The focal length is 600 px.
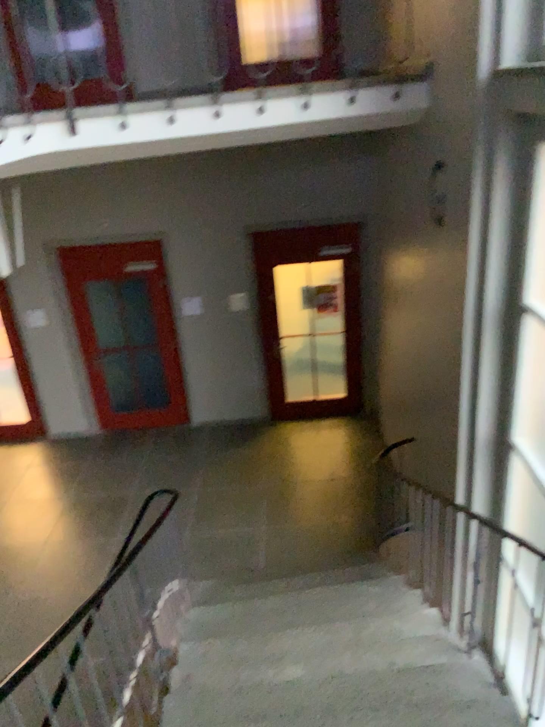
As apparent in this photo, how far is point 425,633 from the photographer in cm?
343

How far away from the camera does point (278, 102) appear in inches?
150

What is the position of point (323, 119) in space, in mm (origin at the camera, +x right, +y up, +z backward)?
(340, 1536, -3900)

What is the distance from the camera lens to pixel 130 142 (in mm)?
3518

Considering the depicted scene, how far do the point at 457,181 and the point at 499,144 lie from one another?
28 cm

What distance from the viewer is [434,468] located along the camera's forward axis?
172 inches

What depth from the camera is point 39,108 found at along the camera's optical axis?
128 inches

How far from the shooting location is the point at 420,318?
4801 mm

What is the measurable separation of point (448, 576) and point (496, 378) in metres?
1.35

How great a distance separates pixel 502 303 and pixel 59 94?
2703 millimetres

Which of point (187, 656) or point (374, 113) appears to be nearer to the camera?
point (187, 656)

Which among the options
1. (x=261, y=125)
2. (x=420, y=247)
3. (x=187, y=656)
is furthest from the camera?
(x=420, y=247)

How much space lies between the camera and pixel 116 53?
3.28 meters

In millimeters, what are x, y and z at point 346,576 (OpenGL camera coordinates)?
(579, -1703, -4625)

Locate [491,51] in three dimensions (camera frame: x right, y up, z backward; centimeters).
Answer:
(107, 148, -291)

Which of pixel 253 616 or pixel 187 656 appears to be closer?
pixel 187 656

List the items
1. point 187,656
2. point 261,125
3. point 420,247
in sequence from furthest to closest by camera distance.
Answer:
point 420,247 → point 261,125 → point 187,656

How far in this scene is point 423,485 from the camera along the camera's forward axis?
4.27 meters

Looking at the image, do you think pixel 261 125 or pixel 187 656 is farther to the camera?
pixel 261 125

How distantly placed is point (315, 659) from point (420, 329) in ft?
8.58

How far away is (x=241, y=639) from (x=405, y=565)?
1.42 m

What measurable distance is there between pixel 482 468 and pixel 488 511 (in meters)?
0.29

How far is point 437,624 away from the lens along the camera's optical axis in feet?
11.6
